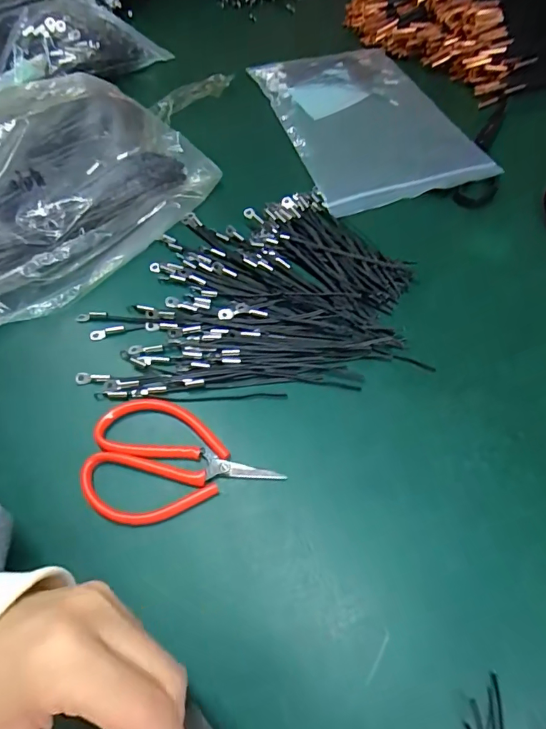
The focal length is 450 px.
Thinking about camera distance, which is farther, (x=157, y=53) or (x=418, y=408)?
(x=157, y=53)

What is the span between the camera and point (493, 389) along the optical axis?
29.9 cm

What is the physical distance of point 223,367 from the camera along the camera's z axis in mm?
303

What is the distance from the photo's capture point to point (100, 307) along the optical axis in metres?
0.327

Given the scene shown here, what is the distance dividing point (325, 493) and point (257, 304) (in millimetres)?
141

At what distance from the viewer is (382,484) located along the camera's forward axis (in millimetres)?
271

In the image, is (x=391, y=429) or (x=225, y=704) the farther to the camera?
(x=391, y=429)

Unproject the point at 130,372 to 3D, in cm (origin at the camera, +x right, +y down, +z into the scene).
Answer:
(-9.6, 0.6, 30.4)

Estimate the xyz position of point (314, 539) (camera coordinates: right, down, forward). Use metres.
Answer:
(0.024, 0.099, 0.256)

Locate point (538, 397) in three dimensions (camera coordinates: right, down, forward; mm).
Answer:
(174, 22, 295)

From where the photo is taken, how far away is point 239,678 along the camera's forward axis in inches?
8.81

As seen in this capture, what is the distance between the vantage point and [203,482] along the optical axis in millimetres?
266

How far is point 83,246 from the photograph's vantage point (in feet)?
1.111

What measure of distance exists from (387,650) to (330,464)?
3.87 inches

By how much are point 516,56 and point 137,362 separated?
46.8 centimetres

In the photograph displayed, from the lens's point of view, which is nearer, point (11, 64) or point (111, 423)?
point (111, 423)

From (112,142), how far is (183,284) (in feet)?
0.425

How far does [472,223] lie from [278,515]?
0.282m

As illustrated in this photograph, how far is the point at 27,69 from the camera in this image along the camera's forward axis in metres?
0.413

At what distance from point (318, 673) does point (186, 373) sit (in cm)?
18.5

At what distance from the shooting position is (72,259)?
1.109 ft

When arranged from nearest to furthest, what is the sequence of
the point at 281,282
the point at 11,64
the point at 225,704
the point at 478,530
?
the point at 225,704, the point at 478,530, the point at 281,282, the point at 11,64

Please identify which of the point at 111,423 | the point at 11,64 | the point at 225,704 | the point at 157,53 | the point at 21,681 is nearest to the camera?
the point at 21,681
